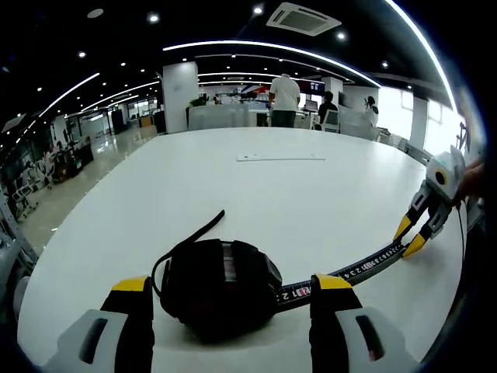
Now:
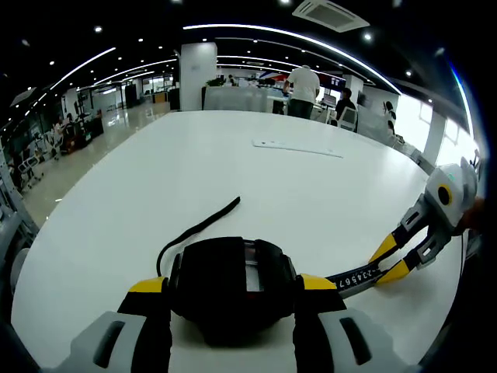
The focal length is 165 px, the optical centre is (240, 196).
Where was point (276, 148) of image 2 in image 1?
[260, 159]
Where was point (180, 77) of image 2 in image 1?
[164, 99]
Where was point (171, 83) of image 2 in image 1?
[155, 106]
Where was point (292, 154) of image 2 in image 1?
[276, 163]
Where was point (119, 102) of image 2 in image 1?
[106, 128]
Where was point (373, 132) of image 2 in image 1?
[358, 130]
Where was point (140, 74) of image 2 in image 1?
[125, 98]
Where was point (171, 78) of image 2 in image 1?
[155, 100]
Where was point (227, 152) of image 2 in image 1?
[212, 169]
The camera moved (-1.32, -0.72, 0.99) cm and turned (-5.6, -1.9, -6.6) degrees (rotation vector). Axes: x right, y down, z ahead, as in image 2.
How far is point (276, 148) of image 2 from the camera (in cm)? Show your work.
Same point in image 1: (260, 159)
Lens distortion: small
With the camera's turn undone = (260, 159) rotated by (5.6, 1.9, 6.6) degrees = (271, 144)
Parallax in x = 271 − 276 = -5 px, too small to triangulate
Depth ≈ 42.8 cm
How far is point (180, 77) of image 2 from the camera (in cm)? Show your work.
Same point in image 1: (164, 99)
Lens distortion: too large to triangulate
Depth ≈ 398.1 cm
